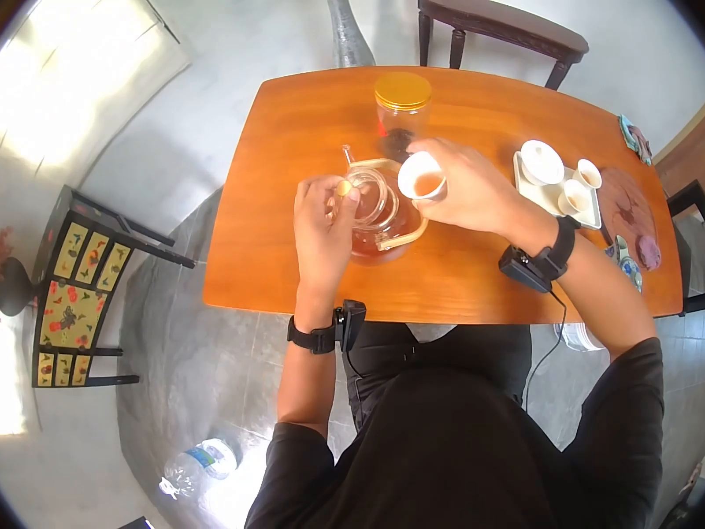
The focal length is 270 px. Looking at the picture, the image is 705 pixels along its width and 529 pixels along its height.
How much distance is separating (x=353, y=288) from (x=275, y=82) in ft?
1.892

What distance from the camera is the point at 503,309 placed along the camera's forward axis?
38.2cm

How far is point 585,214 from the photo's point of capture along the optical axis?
378 millimetres

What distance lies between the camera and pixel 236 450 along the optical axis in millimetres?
1053

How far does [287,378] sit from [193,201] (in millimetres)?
1430

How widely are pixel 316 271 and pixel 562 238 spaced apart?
256 millimetres

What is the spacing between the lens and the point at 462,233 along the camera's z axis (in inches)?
16.26

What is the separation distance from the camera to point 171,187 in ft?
3.727

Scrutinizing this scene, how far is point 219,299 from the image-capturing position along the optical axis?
1.526ft

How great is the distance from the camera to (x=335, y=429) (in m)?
1.060

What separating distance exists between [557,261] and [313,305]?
261 mm

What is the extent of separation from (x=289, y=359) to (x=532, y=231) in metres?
0.312

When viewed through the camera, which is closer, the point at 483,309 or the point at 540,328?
the point at 483,309

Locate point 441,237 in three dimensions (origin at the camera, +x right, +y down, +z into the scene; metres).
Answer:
(0.143, -0.044, 0.418)

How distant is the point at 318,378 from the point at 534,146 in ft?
1.672

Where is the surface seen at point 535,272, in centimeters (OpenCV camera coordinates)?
(20.5, 0.8, 25.3)

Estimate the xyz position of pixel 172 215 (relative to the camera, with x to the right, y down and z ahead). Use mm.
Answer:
(-1077, -301, 1347)

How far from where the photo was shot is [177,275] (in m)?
1.378

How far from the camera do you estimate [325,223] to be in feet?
0.945
